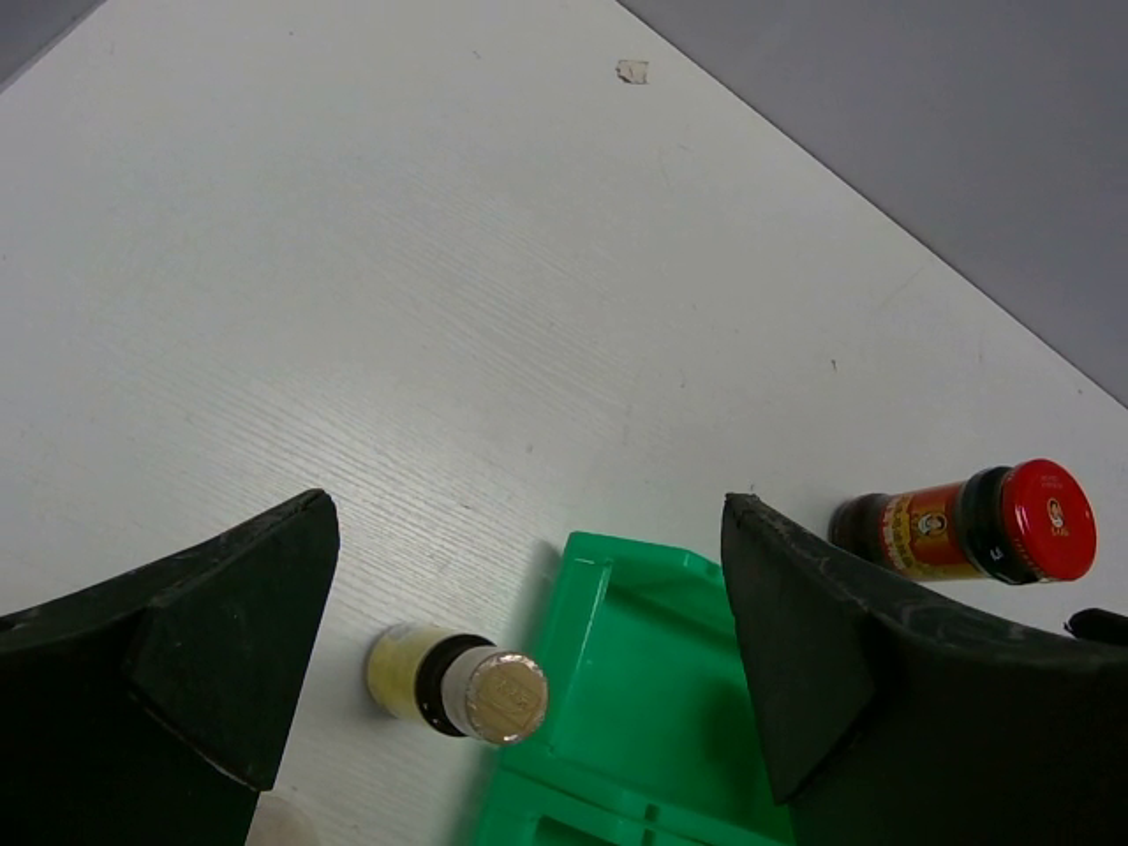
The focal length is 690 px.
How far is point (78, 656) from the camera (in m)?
0.069
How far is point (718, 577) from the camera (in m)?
0.339
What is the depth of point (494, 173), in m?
0.438
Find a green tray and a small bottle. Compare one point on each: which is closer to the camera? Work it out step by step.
Green tray: pixel (644, 753), depth: about 37.9 cm
Small bottle: pixel (436, 677), depth: about 23.9 cm
Comparison: 23.9 < 37.9
Closer to the camera: small bottle
